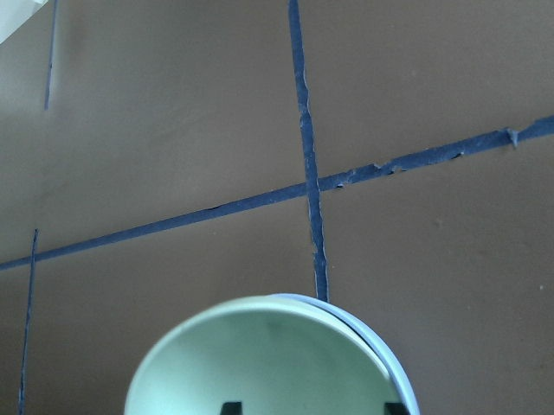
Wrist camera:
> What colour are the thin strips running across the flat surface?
Dark blue
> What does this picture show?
A close view of a pale, round, bowl-like object with another rim showing behind it, on a brownish-grey surface marked with dark blue crossing lines.
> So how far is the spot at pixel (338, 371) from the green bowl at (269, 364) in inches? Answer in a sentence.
Measured point to point, the spot at pixel (338, 371) and the green bowl at (269, 364) are 1.7 inches apart.
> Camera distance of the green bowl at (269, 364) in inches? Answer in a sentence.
The green bowl at (269, 364) lies at roughly 9.7 inches from the camera.
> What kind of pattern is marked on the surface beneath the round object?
Crossing lines, like a grid
